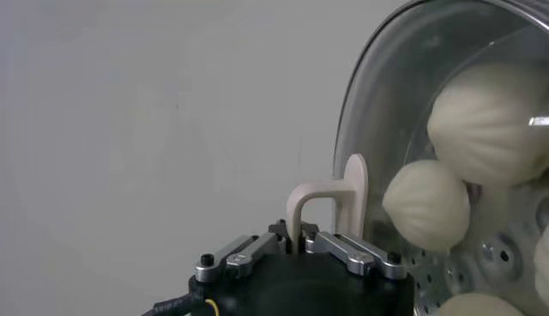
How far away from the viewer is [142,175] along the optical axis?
19.71 inches

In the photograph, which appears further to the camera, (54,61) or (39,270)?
(39,270)

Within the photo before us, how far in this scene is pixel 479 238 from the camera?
20.6cm

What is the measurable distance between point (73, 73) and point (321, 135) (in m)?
0.44

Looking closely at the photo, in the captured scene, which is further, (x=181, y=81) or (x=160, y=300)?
(x=160, y=300)

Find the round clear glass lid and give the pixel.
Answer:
(403,87)

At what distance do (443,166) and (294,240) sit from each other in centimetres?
13.2

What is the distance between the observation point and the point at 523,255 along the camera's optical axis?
17.2 centimetres

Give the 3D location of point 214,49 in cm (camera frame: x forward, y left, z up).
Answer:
(48.1, 10.7, 19.0)

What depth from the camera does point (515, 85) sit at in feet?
0.48

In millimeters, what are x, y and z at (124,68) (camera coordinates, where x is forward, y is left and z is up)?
(479, 261, 158)

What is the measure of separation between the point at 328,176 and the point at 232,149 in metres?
0.18

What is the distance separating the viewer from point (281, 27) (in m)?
0.48

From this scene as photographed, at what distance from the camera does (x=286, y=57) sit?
0.49m

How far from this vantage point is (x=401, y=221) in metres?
0.24

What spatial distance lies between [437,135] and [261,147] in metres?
0.35

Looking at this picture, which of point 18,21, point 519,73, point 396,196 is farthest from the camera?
point 18,21

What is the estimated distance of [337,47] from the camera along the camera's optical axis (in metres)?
0.49
